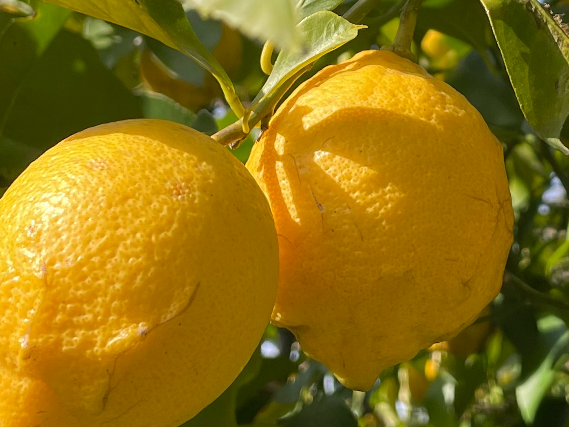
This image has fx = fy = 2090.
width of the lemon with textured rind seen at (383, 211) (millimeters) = 75
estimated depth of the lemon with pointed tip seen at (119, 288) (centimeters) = 44.8
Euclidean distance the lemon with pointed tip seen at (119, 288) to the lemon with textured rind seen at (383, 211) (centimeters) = 6.4
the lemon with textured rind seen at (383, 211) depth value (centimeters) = 47.7
